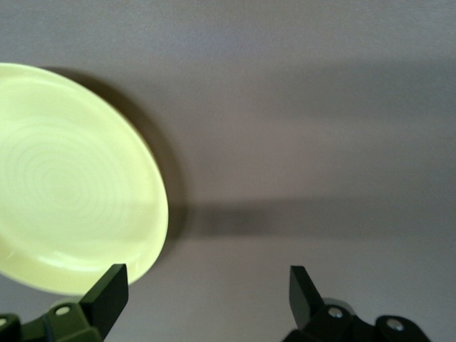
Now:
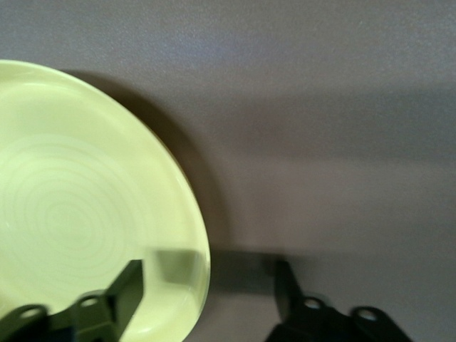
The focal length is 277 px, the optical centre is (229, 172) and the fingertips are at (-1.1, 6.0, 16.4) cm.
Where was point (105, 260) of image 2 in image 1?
[92, 211]
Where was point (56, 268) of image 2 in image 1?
[53, 220]
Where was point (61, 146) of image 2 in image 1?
[50, 125]
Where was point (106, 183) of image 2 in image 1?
[88, 152]
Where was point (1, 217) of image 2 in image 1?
[5, 183]
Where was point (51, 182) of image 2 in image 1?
[44, 153]
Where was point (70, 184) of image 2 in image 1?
[59, 154]
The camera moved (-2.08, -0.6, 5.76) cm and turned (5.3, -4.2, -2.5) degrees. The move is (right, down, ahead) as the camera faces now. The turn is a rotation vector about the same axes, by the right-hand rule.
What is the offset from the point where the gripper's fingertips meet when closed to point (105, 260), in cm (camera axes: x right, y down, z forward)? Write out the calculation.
In image 1: (92, 211)
Lens distortion: small
With the camera's turn undone = (92, 211) rotated by (-5.3, 4.2, 2.5) degrees = (112, 230)
Parallax in y = 230 − 260 = -30 px
Pixels from centre = 230 − 172 = 58 px
Depth = (focal length × move down − pixels from centre × move ahead) / parallax = (277 × (-0.6) − 58 × 5.76) / (-30) = (-166.2 − 334.08) / (-30) = -500.28 / (-30) = 16.7 cm
Right of the camera ≈ -7.6 cm
Down from the camera ≈ 5.4 cm
Offset = (right, down, depth) − fingertips = (-7.6, 5.4, 16.7) − (-1.1, 6.0, 16.4) = (-6.5, -0.6, 0.3) cm
Between the fingers? no
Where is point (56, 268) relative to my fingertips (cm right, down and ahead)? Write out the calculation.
In image 1: (53, 220)
Lens distortion: small
With the camera's turn undone = (53, 220) rotated by (-5.3, 4.2, 2.5) degrees = (75, 237)
Parallax in y = 237 − 268 = -31 px
Pixels from centre = 237 − 172 = 65 px
Depth = (focal length × move down − pixels from centre × move ahead) / parallax = (277 × (-0.6) − 65 × 5.76) / (-31) = (-166.2 − 374.4) / (-31) = -540.6 / (-31) = 17.4 cm
Right of the camera ≈ -11.0 cm
Down from the camera ≈ 6.1 cm
Offset = (right, down, depth) − fingertips = (-11.0, 6.1, 17.4) − (-1.1, 6.0, 16.4) = (-9.9, 0.1, 1.0) cm
Between the fingers? no
